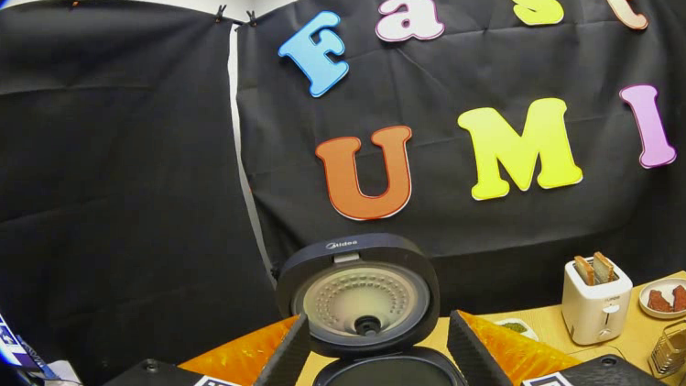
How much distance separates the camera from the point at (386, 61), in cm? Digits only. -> 83.5
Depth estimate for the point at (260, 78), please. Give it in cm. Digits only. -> 99.8
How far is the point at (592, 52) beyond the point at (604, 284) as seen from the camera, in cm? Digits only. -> 17.3
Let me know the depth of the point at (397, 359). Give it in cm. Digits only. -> 37.2
